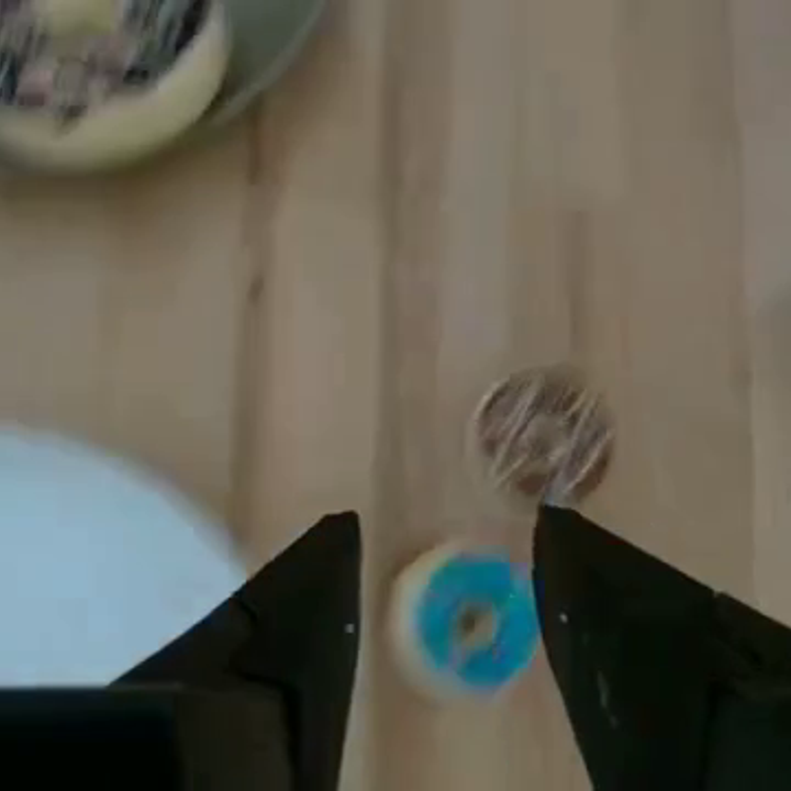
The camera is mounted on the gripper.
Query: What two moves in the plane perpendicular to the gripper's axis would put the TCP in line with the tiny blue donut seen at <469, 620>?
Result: 2.2 centimeters to the right, 9.7 centimeters down.
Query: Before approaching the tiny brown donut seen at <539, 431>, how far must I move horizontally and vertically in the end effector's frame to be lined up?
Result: 5.0 centimeters to the right, 4.4 centimeters down.
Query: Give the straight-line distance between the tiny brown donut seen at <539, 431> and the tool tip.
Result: About 16.1 centimeters.
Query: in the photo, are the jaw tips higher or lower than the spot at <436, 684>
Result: Higher.
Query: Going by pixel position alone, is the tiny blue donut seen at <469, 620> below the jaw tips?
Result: Yes.
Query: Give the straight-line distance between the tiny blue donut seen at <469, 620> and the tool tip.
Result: About 14.6 centimeters.
